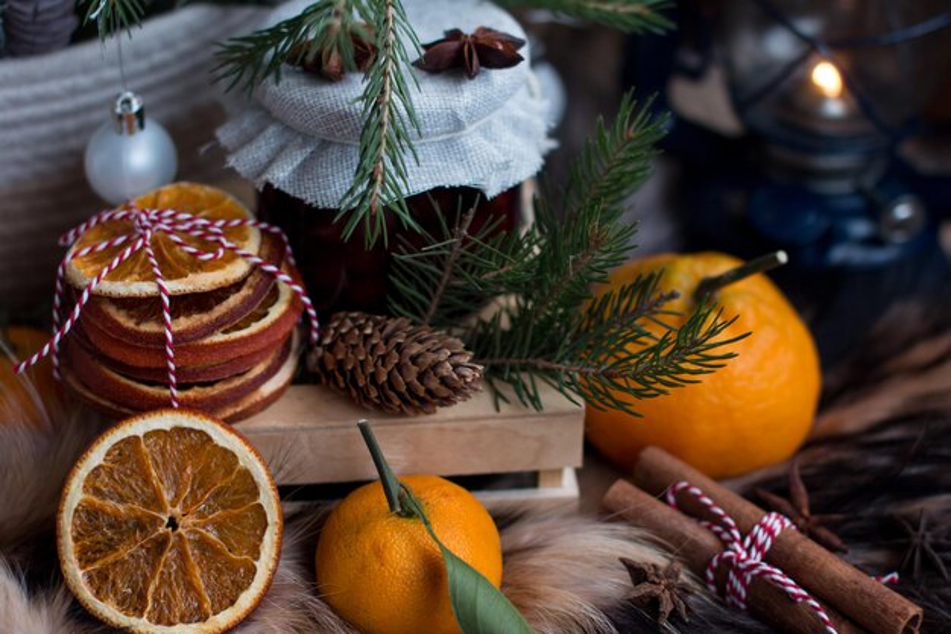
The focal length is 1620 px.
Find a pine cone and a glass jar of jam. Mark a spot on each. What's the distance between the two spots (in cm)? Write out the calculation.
Pine cone: at (394, 364), depth: about 52.9 cm
Glass jar of jam: at (353, 256), depth: about 55.3 cm
Offset in the image plane: about 3.9 cm
Depth offset = 55.3 - 52.9 = 2.4 cm
Total distance = sqrt(offset in the image plane^2 + depth offset^2) = sqrt(3.9^2 + 2.4^2) = 4.6 cm
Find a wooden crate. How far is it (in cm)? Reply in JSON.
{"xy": [424, 443], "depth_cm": 55.0}
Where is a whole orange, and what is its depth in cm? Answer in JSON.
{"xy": [728, 396], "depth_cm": 56.4}
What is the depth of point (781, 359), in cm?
57.2
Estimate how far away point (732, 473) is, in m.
0.590
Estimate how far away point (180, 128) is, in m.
0.628
